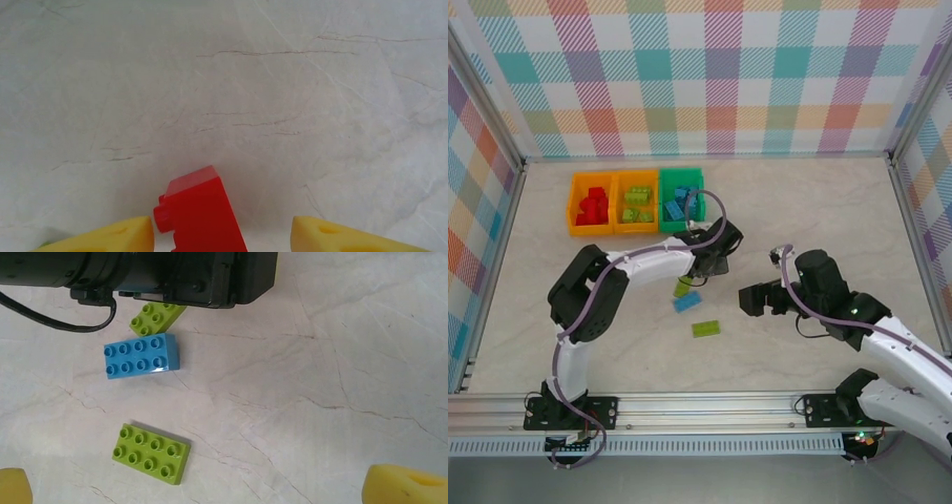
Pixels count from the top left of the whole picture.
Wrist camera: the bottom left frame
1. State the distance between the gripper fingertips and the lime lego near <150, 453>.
about 18.1 cm
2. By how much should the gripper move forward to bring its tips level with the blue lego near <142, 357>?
about 18.9 cm
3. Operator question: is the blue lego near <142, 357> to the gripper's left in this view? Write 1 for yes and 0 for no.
1
